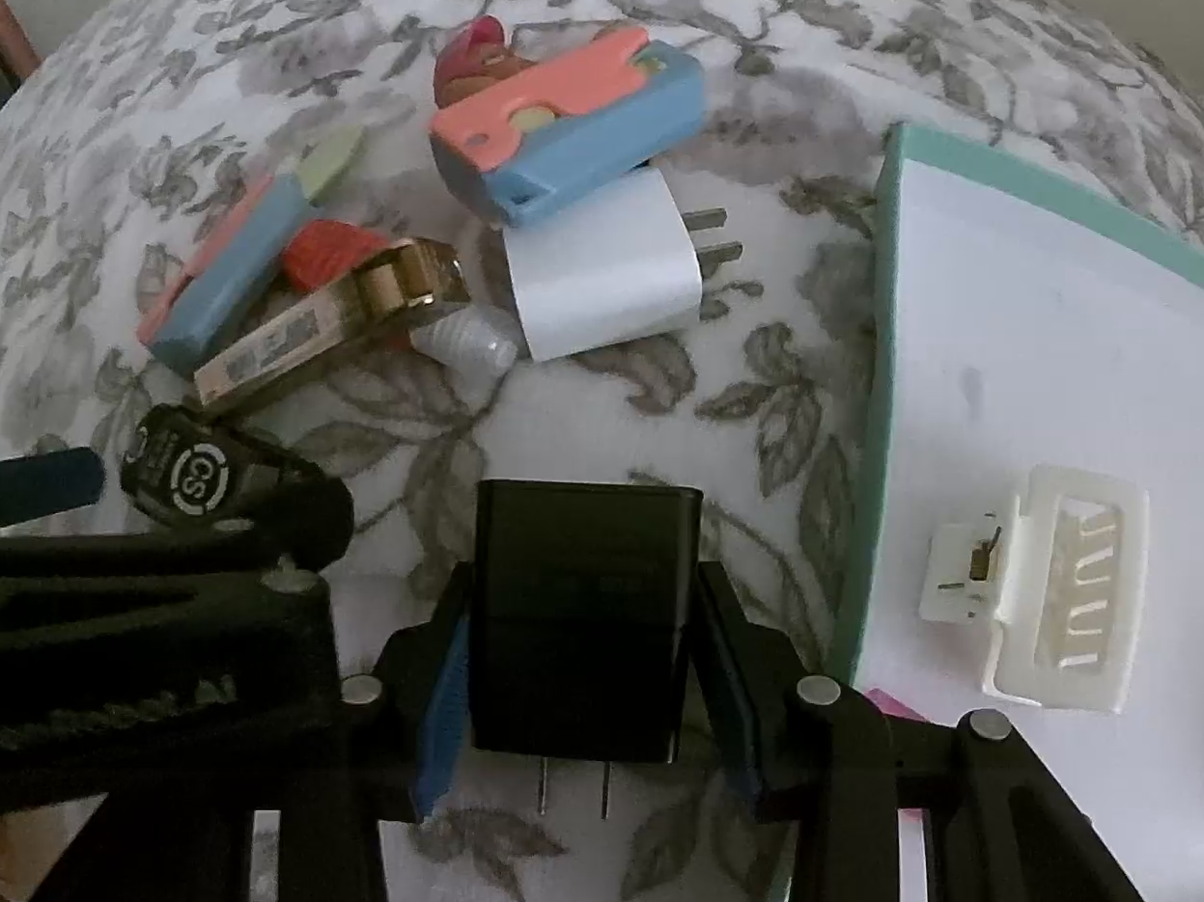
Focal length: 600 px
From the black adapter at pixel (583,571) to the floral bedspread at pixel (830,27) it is 24 cm.
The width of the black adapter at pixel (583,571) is 4 cm.
